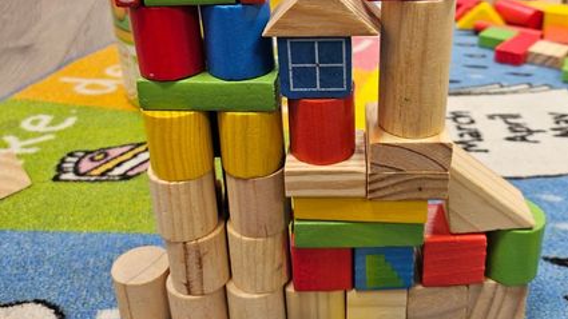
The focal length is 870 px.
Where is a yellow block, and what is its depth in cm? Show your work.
Location: (360, 210)
Edges: (294, 207), (427, 212)
Apparent size = √((427 - 294)² + (212 - 207)²) = 133 px
Physical size ≈ 6.2 cm
Distance = focal length · physical size / apparent size = 870 · 6.2 / 133 = 40.6 cm
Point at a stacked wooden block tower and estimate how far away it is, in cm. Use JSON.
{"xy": [334, 171], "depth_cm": 39.4}
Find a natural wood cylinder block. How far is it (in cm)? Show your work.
Location: (414, 66)
Edges: (409, 138), (420, 2)
Apparent size = √((420 - 409)² + (138 - 2)²) = 136 px
Physical size ≈ 5.9 cm
Distance = focal length · physical size / apparent size = 870 · 5.9 / 136 = 37.7 cm
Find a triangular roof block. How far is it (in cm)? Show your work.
Location: (324, 8)
Edges: (274, 11), (376, 8)
Apparent size = √((376 - 274)² + (11 - 8)²) = 102 px
Physical size ≈ 4.3 cm
Distance = focal length · physical size / apparent size = 870 · 4.3 / 102 = 36.7 cm
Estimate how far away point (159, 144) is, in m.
0.392
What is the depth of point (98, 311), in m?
0.448
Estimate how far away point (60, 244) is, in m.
0.498
